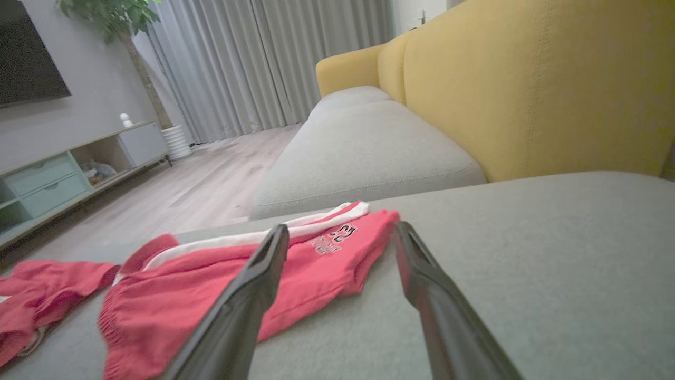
Question: What's the depth of the spot at pixel column 128, row 146 in this frame? Report lengths in inches.
Answer: 90.5 inches

Question: What's the depth of the spot at pixel column 223, row 141 in this frame? Report lengths in inches.
Answer: 139.9 inches

Question: What's the depth of the spot at pixel column 349, row 347 in this frame? Report lengths in inches.
Answer: 7.9 inches

Question: What's the depth of the spot at pixel column 84, row 361 in this frame? Report lengths in inches.
Answer: 9.5 inches

Question: What's the depth of the spot at pixel column 605, row 352 in this frame? Report lengths in inches.
Answer: 6.4 inches

